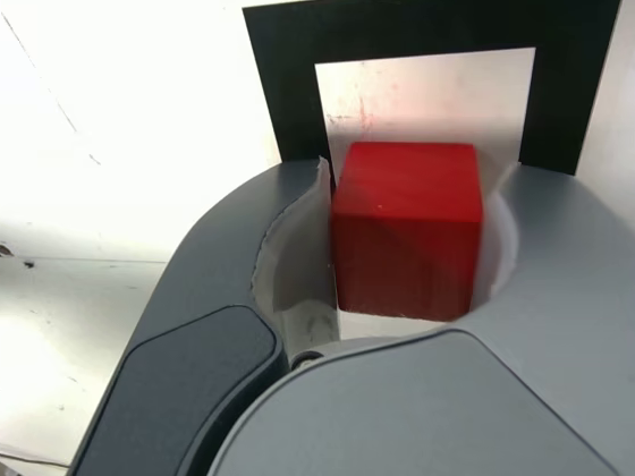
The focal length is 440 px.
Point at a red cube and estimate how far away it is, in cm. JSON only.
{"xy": [407, 198], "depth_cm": 12.0}
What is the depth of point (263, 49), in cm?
13.1
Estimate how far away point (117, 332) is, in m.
0.266
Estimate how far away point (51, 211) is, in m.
0.200
